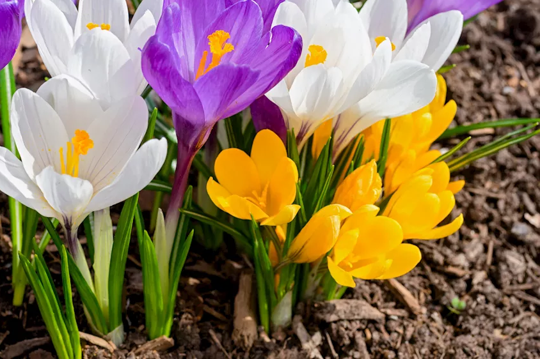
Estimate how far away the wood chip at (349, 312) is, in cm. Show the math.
Edge pixels: (315, 315), (383, 313)
Actual size ≈ 2.6 cm
Size in pixels = √((383 − 315)² + (315 − 313)²) = 68 px
Focal length ≈ 2610 px
Distance from the camera = focal length × actual size / size in pixels = 2610 × 2.6 / 68 = 99.8 cm
